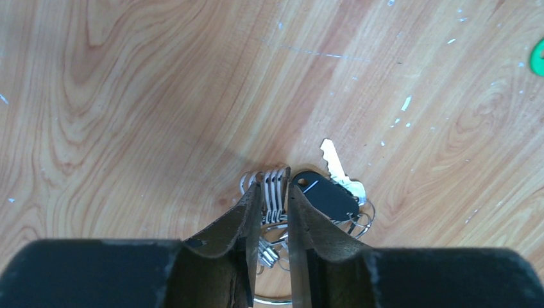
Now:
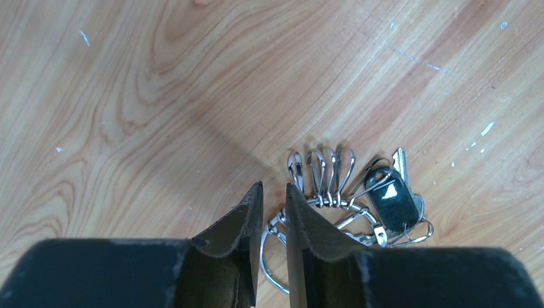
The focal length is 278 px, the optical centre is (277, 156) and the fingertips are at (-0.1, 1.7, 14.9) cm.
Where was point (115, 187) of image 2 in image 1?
[72, 223]
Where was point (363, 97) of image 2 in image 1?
[273, 98]
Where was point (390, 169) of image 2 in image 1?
[317, 165]
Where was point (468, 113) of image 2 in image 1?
[382, 92]
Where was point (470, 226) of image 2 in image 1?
[418, 198]
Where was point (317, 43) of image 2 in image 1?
[213, 57]
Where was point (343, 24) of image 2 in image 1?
[233, 34]
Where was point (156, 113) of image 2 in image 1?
[87, 151]
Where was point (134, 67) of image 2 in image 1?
[54, 114]
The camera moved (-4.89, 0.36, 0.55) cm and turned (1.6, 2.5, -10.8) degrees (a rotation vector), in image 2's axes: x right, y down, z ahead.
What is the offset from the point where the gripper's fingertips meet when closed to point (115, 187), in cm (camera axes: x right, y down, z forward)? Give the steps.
Same point in image 1: (72, 223)
Lens distortion: small
Corrected for the turn = (72, 223) rotated by (-1.6, -2.5, 10.8) degrees = (41, 191)
Parallax in x = 41 − 115 = -74 px
Pixels from centre = 41 − 277 = -236 px
Depth = (focal length × move right − pixels from centre × move ahead) ÷ parallax = (278 × (-4.89) − (-236) × 0.55) ÷ (-74) = (-1359.42 − (-129.8)) ÷ (-74) = -1229.62 ÷ (-74) = 16.6 cm
Right of the camera = (x − centre x) × depth ÷ focal length = (115 − 277) × 16.6 ÷ 278 = -9.7 cm
Down from the camera = (y − centre y) × depth ÷ focal length = (187 − 156) × 16.6 ÷ 278 = 1.9 cm
From the fingertips = (right, down, depth) − fingertips = (-9.7, 1.9, 16.6) − (-0.1, 1.7, 14.9) = (-9.6, 0.2, 1.7) cm
Is that point where the fingertips would close? no
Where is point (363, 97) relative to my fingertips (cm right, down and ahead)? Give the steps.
Same point in image 1: (273, 98)
Lens distortion: small
Corrected for the turn = (273, 98) rotated by (-1.6, -2.5, 10.8) degrees = (271, 105)
Parallax in x = 271 − 363 = -92 px
Pixels from centre = 271 − 277 = -6 px
Depth = (focal length × move right − pixels from centre × move ahead) ÷ parallax = (278 × (-4.89) − (-6) × 0.55) ÷ (-92) = (-1359.42 − (-3.3)) ÷ (-92) = -1356.12 ÷ (-92) = 14.7 cm
Right of the camera = (x − centre x) × depth ÷ focal length = (363 − 277) × 14.7 ÷ 278 = 4.5 cm
Down from the camera = (y − centre y) × depth ÷ focal length = (97 − 156) × 14.7 ÷ 278 = -3.1 cm
From the fingertips = (right, down, depth) − fingertips = (4.5, -3.1, 14.7) − (-0.1, 1.7, 14.9) = (4.6, -4.8, -0.2) cm
Is that point where the fingertips would close? no
